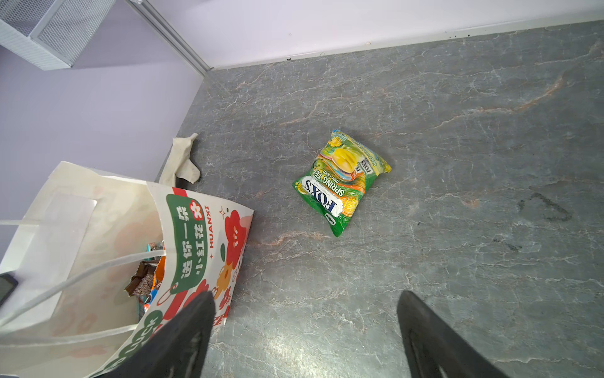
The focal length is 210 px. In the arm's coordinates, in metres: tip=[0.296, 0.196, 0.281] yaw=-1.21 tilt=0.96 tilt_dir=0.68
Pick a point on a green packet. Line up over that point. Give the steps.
Green packet: at (347, 167)
Where the gripper would land: (376, 290)
Error right in the picture ≈ -0.019 m
Error up in the picture ≈ 0.176 m
Picture right, in the arm's axes = (cos(yaw), sin(yaw)) = (cos(-1.21), sin(-1.21)) = (0.353, -0.936)
Picture up, in the arm's axes = (-sin(yaw), cos(yaw)) = (0.936, 0.353)
Move = error right × picture right + error up × picture up = -0.019 × (0.353, -0.936) + 0.176 × (0.936, 0.353) = (0.158, 0.080) m
Goal = tip + move = (0.296, 0.196) + (0.158, 0.080) = (0.454, 0.276) m
Length of the move = √(0.158² + 0.080²) = 0.177 m
Lined up before moving (within 0.02 m)? 0.177 ≥ 0.02, so no
